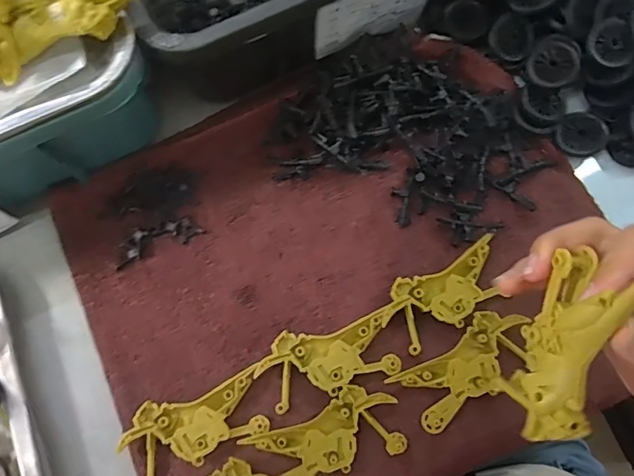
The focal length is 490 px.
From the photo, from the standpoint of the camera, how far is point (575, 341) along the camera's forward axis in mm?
223

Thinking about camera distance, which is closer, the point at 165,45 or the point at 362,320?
the point at 165,45

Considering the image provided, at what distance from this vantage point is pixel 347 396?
338 millimetres

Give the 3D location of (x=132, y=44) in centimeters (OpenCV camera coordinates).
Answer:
(-12.0, -12.6, 31.9)

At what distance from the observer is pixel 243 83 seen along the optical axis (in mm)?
408

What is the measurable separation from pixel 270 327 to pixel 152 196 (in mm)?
140

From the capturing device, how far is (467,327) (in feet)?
1.14

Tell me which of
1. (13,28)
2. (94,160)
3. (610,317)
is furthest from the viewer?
(94,160)

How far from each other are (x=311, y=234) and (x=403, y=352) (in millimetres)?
111

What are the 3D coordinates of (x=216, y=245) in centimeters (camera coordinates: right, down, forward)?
(-7.8, 0.6, 38.1)

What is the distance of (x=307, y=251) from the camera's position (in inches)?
14.76

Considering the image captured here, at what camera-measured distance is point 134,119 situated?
387 mm

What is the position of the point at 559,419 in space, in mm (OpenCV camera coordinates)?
(117, 87, 232)

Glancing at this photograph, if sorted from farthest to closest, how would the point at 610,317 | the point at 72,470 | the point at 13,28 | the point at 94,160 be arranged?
the point at 94,160 → the point at 72,470 → the point at 13,28 → the point at 610,317

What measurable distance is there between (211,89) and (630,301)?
340 mm

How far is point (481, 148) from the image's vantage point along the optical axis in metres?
0.38

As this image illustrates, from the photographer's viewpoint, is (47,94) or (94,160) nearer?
(47,94)

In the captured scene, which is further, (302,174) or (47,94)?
(302,174)

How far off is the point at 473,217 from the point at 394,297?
8.9cm

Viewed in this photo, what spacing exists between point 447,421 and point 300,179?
20.9 cm

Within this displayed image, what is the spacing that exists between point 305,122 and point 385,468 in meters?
0.27

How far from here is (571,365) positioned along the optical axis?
0.23 meters

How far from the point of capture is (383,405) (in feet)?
1.12
